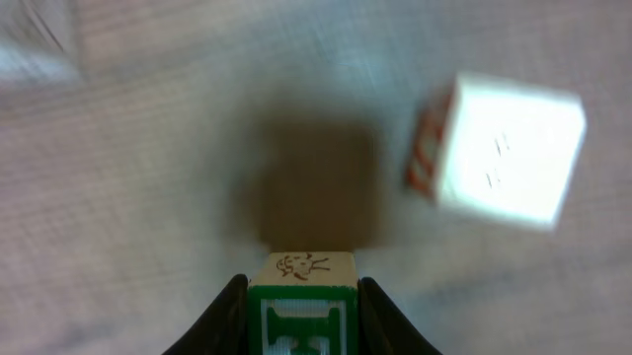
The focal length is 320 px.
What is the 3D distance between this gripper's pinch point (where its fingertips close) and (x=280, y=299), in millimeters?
21

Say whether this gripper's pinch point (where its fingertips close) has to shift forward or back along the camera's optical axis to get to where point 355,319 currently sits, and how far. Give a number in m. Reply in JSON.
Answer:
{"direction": "back", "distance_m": 0.019}

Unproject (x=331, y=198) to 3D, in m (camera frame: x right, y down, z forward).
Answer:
(0.006, 0.008, 0.110)

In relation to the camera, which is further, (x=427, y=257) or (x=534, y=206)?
(x=427, y=257)

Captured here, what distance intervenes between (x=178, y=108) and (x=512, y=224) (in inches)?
4.75

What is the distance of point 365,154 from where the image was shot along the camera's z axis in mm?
108

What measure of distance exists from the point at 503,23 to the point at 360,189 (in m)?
0.070

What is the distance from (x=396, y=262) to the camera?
0.368ft

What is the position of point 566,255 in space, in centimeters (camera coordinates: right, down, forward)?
(8.7, 2.7, 10.9)

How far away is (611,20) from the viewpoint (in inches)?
3.89

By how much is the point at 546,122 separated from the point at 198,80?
0.332 feet

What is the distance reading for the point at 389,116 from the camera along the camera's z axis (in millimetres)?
106

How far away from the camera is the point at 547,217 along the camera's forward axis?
7.7 centimetres

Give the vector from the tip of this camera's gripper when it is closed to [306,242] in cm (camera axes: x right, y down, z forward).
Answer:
(-0.2, -1.2, 1.8)

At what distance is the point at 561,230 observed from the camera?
0.108m

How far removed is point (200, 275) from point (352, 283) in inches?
2.52

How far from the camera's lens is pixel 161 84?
10.9cm

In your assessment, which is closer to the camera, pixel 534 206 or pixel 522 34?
pixel 534 206

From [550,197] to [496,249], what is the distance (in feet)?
0.131

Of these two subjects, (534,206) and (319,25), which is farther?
(319,25)

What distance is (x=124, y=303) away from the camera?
120 millimetres

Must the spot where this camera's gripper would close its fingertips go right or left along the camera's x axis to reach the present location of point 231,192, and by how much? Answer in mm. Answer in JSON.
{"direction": "left", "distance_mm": 28}

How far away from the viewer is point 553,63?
0.101 metres

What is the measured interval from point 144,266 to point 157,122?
0.053 m

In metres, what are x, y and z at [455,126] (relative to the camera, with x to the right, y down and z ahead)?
(0.034, -0.012, 0.076)
